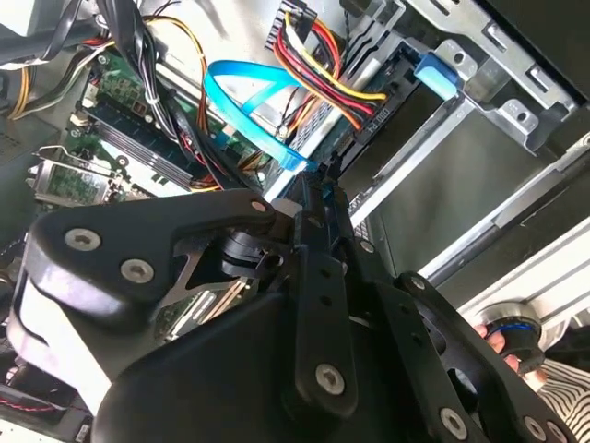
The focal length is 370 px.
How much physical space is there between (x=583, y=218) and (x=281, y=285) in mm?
135

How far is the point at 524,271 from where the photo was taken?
1.268ft

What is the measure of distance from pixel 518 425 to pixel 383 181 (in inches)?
4.37

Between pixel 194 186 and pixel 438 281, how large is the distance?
0.175 metres

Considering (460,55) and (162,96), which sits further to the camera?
(162,96)

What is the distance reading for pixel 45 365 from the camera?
7.5 centimetres

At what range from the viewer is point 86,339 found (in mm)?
63

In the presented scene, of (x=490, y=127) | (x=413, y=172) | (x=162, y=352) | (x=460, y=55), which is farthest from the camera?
(x=413, y=172)

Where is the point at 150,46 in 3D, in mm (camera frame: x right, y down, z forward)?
(-84, -102, 213)

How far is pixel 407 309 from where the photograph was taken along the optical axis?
0.093 metres

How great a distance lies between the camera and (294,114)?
0.787 feet

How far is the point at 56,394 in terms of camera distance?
11.64 inches

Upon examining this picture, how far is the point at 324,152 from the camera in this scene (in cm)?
17.0

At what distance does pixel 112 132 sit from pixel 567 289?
1.551ft

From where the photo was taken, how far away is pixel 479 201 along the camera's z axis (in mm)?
201

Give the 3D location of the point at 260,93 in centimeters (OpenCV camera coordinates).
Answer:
(-2.2, -8.6, 24.8)

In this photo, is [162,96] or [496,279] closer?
[496,279]

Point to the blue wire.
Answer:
[241,91]
